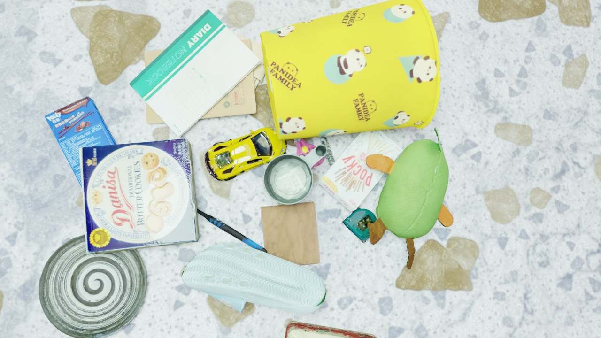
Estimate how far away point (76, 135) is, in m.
0.77
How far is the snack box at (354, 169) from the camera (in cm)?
80.5
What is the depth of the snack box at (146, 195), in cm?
74.4
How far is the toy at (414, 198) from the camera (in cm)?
78.0
